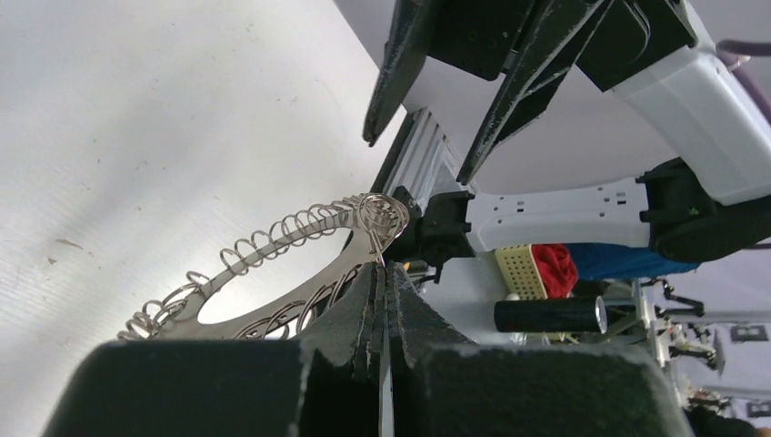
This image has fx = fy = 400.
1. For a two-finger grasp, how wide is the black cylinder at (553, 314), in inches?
About 2.5 in
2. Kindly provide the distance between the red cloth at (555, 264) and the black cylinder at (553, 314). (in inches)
About 9.0 in
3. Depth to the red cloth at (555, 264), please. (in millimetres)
About 975 mm
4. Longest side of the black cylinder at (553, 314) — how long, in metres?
About 0.214 m
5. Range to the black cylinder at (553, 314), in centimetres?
About 77.9 cm
